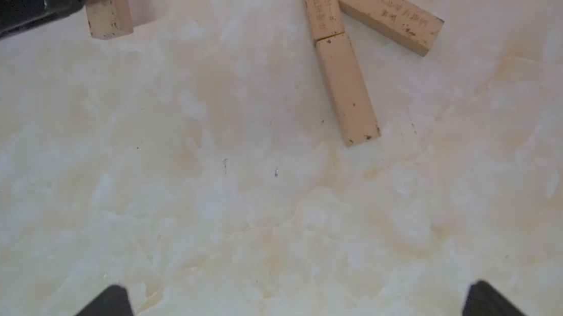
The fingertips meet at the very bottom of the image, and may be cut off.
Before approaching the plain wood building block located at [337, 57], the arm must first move 3.2 cm right and 0.9 cm up.
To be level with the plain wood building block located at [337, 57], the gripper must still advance 17.7 cm.
